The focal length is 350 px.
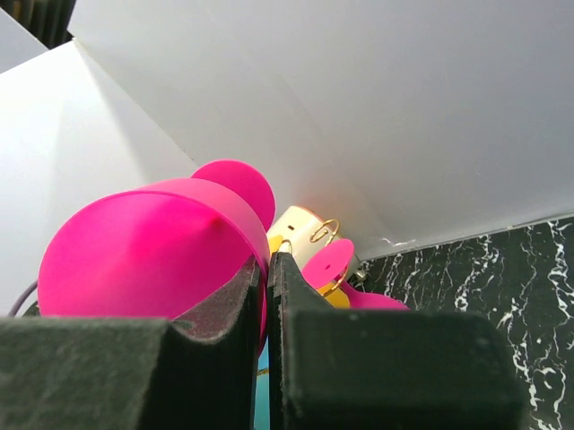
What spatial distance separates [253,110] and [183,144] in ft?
1.001

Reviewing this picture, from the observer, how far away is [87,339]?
32 millimetres

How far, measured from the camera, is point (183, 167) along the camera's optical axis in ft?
3.376

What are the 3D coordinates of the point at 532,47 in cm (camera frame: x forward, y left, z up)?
(52.5, -36.9, 25.8)

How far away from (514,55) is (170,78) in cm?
74.9

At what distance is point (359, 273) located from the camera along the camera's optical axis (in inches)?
35.89

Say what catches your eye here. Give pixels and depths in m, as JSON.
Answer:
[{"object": "bowl", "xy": [153, 252], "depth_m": 0.187}]

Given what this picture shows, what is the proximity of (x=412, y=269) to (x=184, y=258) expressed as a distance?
721 mm

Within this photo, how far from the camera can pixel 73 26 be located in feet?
3.027

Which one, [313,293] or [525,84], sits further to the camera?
[525,84]

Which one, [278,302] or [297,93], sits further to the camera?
[297,93]

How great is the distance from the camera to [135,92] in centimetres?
98.7

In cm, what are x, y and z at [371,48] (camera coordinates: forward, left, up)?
(63.6, -15.3, 30.8)

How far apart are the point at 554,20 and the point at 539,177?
0.270 meters

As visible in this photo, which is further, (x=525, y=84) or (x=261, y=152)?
(x=261, y=152)

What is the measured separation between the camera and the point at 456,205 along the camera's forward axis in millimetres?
766

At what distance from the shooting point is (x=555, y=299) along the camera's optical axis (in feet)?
1.773

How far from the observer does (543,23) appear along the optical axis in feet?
1.647
